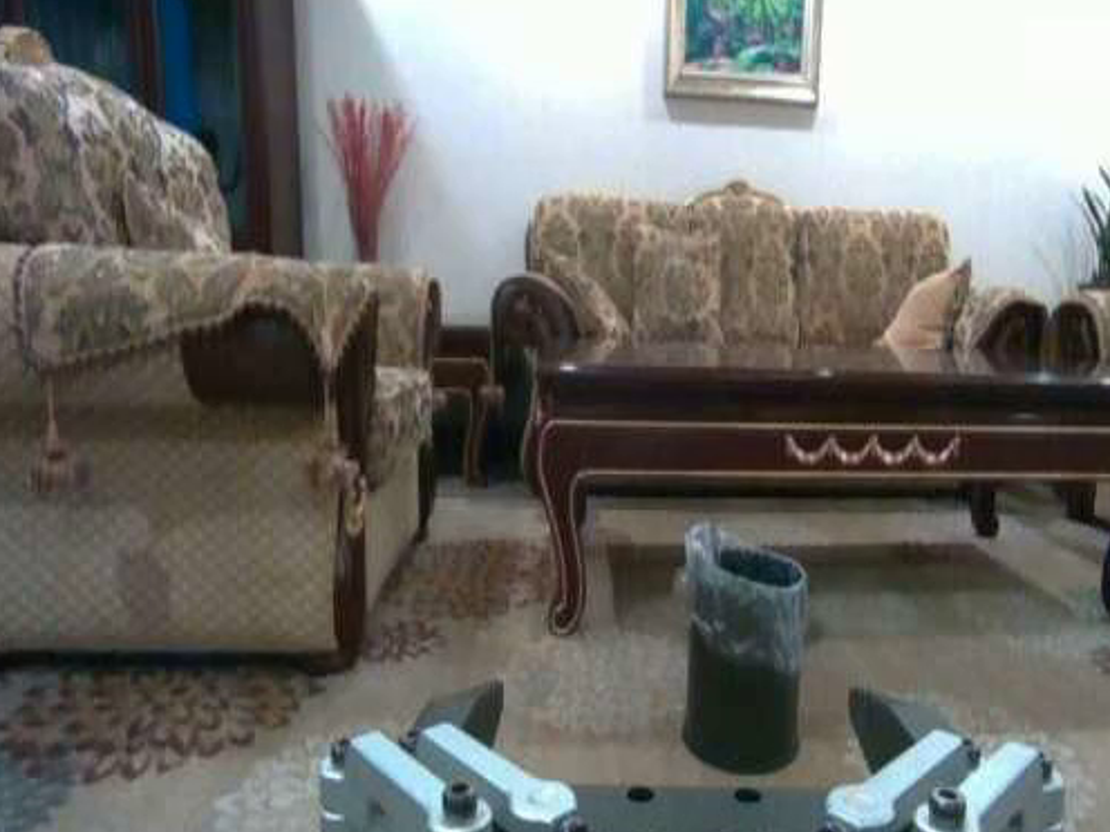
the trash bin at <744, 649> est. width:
8 in
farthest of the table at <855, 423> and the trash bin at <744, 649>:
The table
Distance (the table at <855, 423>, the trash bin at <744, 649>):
28 in
